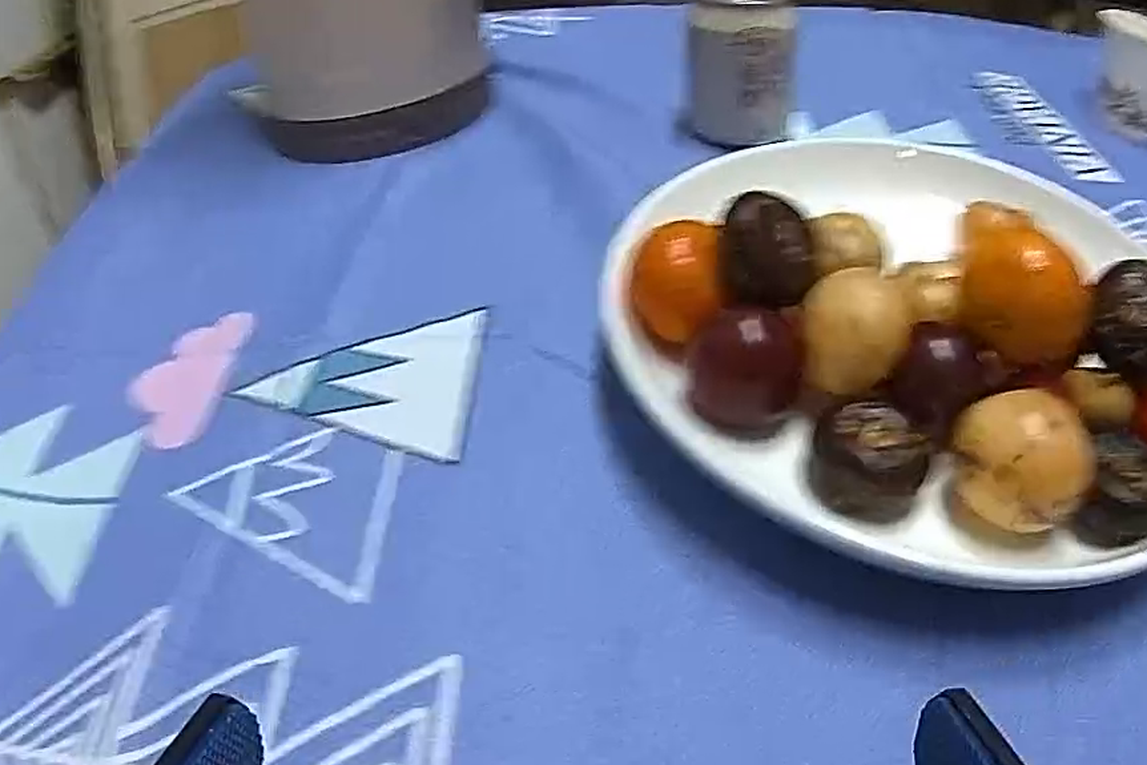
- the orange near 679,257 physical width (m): 0.031
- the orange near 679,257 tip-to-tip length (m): 0.045
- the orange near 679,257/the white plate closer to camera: orange
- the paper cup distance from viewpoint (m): 0.411
